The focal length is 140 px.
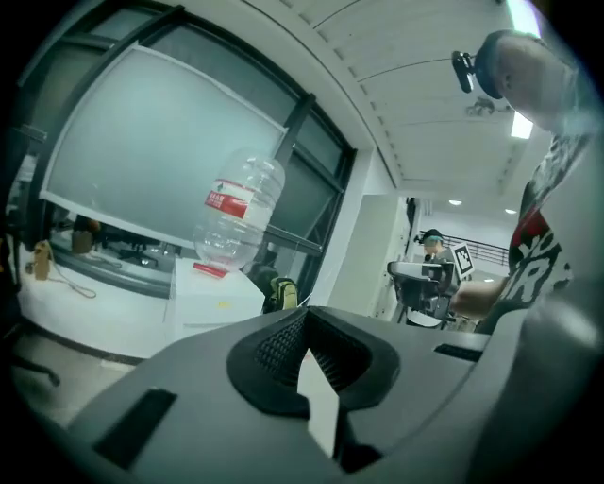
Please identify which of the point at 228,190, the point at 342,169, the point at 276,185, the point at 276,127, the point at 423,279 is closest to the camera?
the point at 423,279

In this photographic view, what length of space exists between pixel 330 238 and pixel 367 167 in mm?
955

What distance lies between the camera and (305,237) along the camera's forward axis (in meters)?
1.631

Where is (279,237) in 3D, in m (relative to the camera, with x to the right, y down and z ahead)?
(-0.188, -0.018, 1.214)

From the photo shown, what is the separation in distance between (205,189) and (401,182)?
2.780m

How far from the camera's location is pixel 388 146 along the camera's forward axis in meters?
1.570

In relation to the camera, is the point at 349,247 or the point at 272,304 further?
the point at 349,247

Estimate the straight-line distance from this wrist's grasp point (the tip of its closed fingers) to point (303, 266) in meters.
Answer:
1.623

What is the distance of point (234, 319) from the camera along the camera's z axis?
406mm

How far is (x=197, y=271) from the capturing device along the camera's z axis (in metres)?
0.382

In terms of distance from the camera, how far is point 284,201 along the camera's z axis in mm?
1347

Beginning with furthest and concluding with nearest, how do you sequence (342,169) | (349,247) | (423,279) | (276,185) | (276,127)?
1. (342,169)
2. (349,247)
3. (276,127)
4. (276,185)
5. (423,279)

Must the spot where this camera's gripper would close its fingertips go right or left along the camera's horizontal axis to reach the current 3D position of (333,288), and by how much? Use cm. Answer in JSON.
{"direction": "right", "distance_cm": 31.8}

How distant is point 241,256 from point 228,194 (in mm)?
209

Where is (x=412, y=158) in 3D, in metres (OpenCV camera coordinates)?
(1.603, -1.178, 1.584)

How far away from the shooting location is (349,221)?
1.488 metres

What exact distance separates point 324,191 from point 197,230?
4.704ft

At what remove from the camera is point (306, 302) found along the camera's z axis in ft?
5.157

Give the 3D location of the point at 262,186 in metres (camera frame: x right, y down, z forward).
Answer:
(-0.129, -0.177, 0.450)

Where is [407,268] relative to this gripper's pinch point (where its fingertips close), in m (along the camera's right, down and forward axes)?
(0.189, 0.001, 0.118)

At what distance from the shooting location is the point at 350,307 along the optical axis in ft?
3.972

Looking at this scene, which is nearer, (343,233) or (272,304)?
(272,304)

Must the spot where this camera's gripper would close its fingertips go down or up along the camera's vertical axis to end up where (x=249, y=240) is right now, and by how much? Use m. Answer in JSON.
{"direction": "up", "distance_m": 0.051}

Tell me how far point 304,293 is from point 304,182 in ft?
4.021

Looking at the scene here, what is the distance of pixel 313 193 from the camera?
151.9 cm

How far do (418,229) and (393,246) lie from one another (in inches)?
204.40

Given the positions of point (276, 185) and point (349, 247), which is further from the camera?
point (349, 247)
